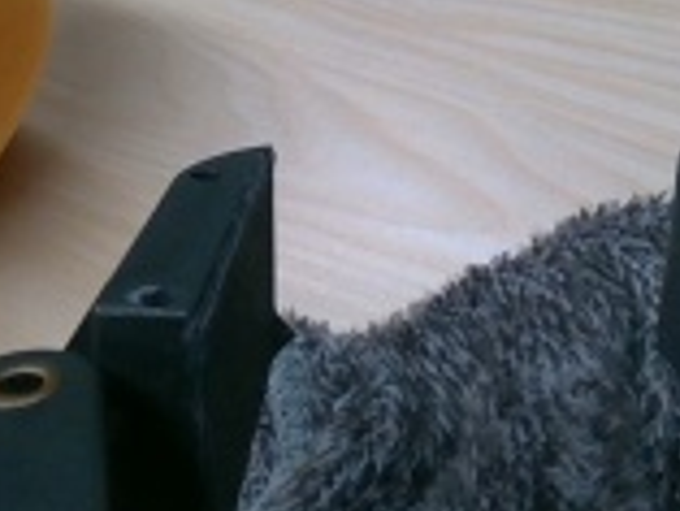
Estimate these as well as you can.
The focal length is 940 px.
> Distance of the grey fluffy cloth at (526, 500) from the lens?
Maybe 129 millimetres.
> Distance of the spot at pixel (504, 435) from the lens?
Maybe 139 millimetres.
> Distance of the spot at pixel (621, 378) from the lens?
Maybe 142 millimetres.
> Distance of the spot at pixel (586, 452) from the lens?
Maybe 134 millimetres.
> Distance of the spot at pixel (166, 119) from the lens?
Maybe 251 millimetres.
